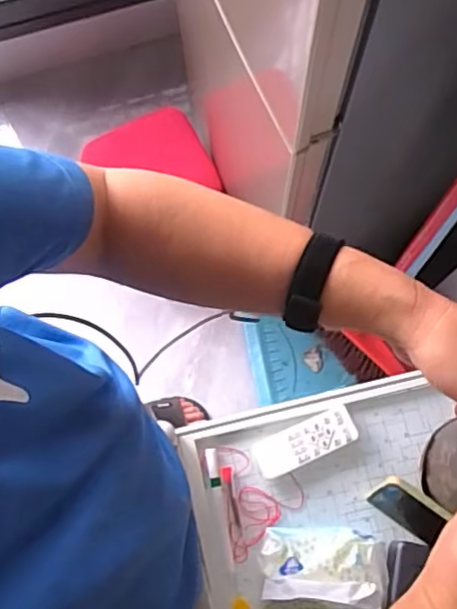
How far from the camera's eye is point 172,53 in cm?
171.6

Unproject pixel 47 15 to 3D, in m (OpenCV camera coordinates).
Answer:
(-0.440, -0.704, 1.495)

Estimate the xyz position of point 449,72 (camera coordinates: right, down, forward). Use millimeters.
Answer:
(249, -261, 680)

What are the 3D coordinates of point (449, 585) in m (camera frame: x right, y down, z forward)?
(0.129, 0.164, 0.348)

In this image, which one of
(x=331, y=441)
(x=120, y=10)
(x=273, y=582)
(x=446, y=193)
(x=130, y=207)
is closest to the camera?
(x=130, y=207)

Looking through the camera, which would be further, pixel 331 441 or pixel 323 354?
pixel 323 354

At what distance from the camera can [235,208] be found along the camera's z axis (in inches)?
16.35

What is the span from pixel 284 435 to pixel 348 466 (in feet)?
0.287

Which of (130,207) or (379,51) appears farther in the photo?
(379,51)

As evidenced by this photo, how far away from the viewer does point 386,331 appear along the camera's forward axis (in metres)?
0.397

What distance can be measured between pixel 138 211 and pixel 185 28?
139.5cm

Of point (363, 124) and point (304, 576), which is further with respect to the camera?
point (363, 124)

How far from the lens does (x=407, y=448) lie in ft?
2.316

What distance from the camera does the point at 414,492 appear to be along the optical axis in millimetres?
635

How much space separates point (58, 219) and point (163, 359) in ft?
3.521

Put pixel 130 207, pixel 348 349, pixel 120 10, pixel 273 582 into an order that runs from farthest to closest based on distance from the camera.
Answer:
pixel 120 10
pixel 348 349
pixel 273 582
pixel 130 207

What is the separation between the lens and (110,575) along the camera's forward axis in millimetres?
347

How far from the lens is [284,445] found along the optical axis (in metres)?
0.696

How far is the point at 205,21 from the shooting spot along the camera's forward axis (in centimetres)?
160.0

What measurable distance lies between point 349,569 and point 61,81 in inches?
61.35

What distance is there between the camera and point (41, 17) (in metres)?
1.494

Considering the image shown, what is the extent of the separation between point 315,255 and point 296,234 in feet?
0.063

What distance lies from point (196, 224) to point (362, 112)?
1.373 ft
